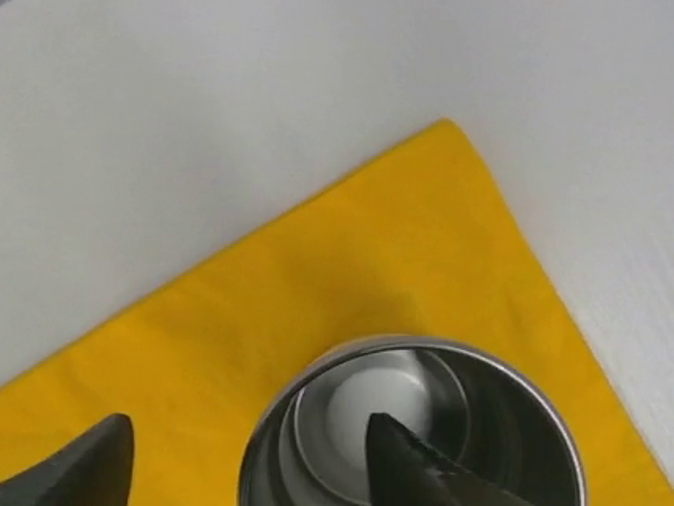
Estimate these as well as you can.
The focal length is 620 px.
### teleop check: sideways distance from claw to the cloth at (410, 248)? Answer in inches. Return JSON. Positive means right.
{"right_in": 2.1}

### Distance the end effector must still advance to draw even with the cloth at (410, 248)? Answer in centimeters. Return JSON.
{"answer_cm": 7.9}

